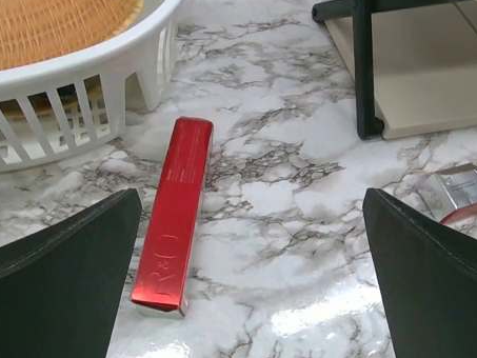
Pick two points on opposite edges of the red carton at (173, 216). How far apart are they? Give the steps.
Real size ≈ 3.9 cm
Edges: (152, 213), (196, 220)
Apparent size = √((196 - 152)² + (220 - 213)²) = 45 px
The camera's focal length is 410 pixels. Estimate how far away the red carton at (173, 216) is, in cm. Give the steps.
Distance = focal length · real size / apparent size = 410 · 3.9 / 45 = 35.5 cm
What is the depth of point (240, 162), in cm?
46.8
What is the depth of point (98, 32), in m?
0.427
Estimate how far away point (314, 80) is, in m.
0.557
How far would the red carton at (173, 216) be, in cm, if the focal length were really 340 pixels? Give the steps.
Distance = focal length · real size / apparent size = 340 · 3.9 / 45 = 29.5 cm
